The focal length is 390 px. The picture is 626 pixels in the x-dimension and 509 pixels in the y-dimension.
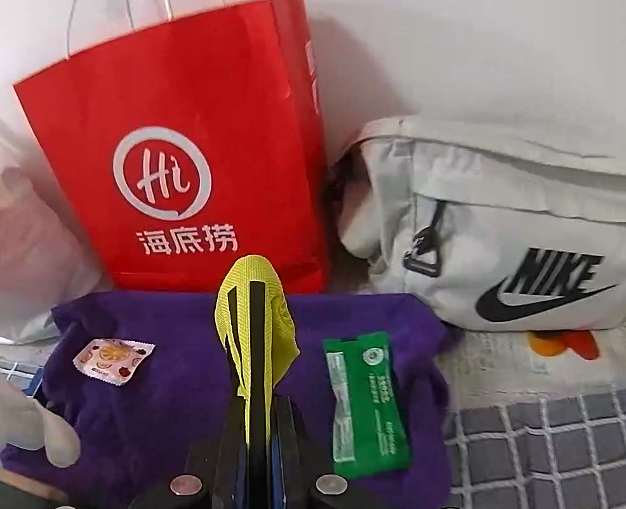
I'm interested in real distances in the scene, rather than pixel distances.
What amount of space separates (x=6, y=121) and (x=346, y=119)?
414mm

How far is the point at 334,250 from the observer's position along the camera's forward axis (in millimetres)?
377

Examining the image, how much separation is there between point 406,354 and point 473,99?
10.23 inches

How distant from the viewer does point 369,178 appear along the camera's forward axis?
326mm

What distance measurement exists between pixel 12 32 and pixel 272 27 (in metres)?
0.341

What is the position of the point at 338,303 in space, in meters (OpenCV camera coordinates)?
(0.022, 0.041, 0.333)

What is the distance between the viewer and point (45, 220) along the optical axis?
1.120 ft

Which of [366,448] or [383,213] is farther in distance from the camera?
[383,213]

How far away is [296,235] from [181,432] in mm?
184

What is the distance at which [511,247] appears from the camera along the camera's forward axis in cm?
28.0

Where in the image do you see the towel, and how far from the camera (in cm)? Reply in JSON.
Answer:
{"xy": [187, 403], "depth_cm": 29.4}

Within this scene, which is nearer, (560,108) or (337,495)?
(337,495)

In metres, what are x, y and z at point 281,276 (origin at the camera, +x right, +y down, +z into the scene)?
(-0.028, 0.019, 0.344)

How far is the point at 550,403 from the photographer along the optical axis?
0.266 meters

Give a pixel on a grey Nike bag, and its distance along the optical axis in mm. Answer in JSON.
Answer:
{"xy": [524, 232], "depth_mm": 274}

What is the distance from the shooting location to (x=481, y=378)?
0.295m

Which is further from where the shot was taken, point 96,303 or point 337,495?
point 96,303

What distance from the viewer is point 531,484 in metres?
0.215

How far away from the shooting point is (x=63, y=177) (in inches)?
11.70
